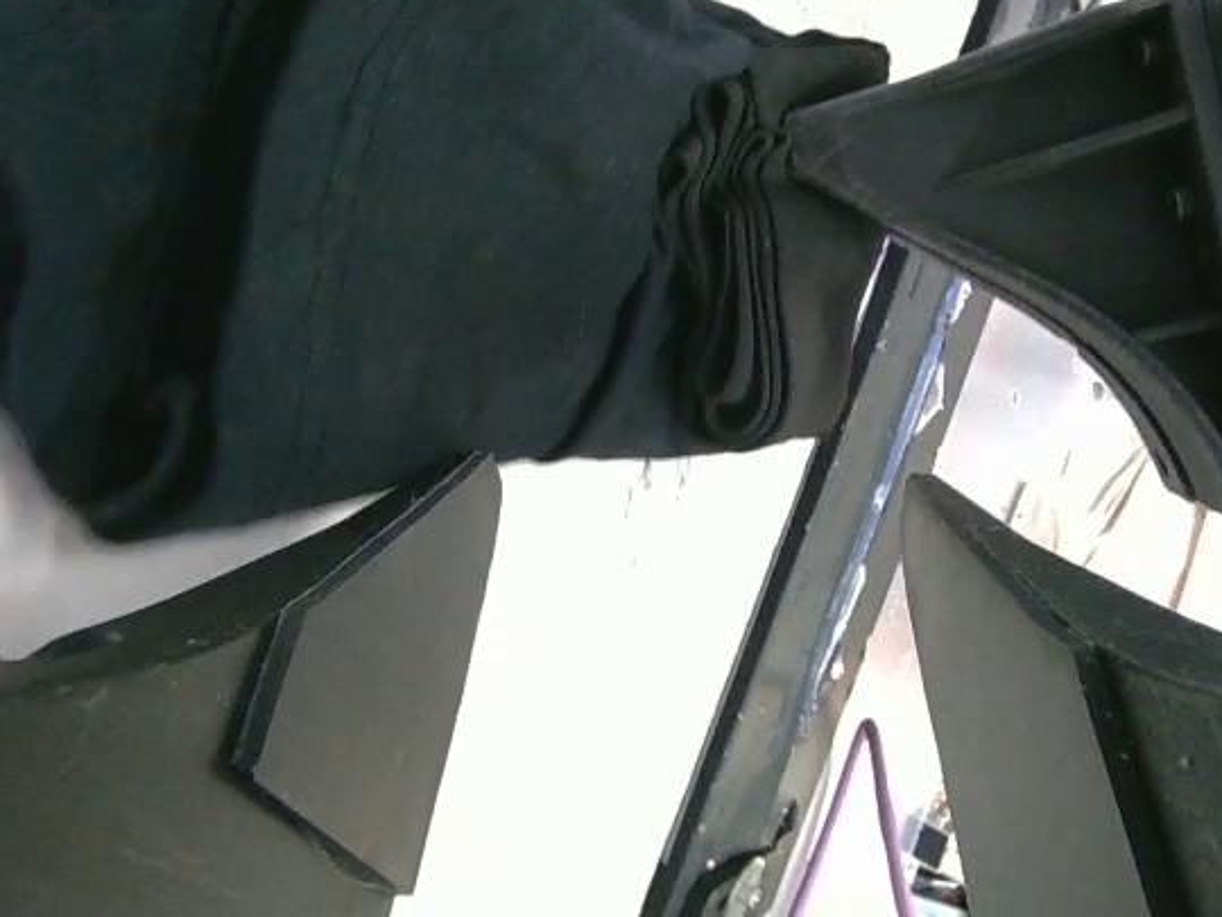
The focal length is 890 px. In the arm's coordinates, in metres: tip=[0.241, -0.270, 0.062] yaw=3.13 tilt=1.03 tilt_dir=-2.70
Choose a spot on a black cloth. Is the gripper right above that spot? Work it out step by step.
Black cloth: pixel (394, 175)
Spot straight below the gripper: (539, 436)
Gap right in the image ≈ -0.024 m
Gap up in the image ≈ 0.055 m
Image right, in the arm's axes = (cos(yaw), sin(yaw)) = (cos(3.13), sin(3.13)) = (-1.000, 0.012)
Image up, in the arm's axes = (-sin(yaw), cos(yaw)) = (-0.012, -1.000)
Move = gap right * image right + gap up * image up = -0.024 * (-1.000, 0.012) + 0.055 * (-0.012, -1.000) = (0.023, -0.055) m
New position = tip + move = (0.241, -0.270) + (0.023, -0.055) = (0.264, -0.325) m
Length of the move = sqrt(0.023^2 + (-0.055)^2) = 0.060 m
Lined up (within 0.02 m)? 0.060 >= 0.02, so no
